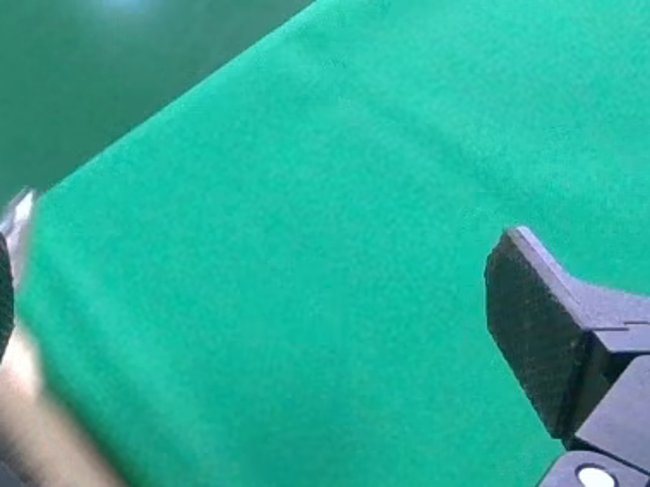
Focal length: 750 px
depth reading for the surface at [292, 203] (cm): 48.2
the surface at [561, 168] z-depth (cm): 51.0
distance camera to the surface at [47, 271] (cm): 44.9
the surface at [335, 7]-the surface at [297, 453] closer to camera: surface at [297, 453]
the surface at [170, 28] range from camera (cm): 53.7
